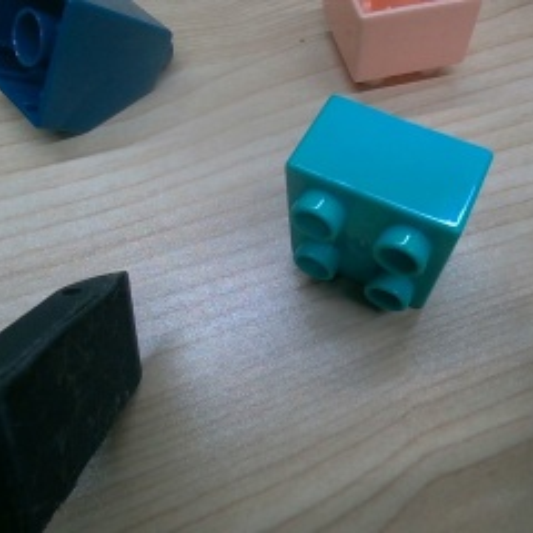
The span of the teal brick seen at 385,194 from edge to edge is 3.1 cm.
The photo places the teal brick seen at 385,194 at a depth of 8.0 cm.
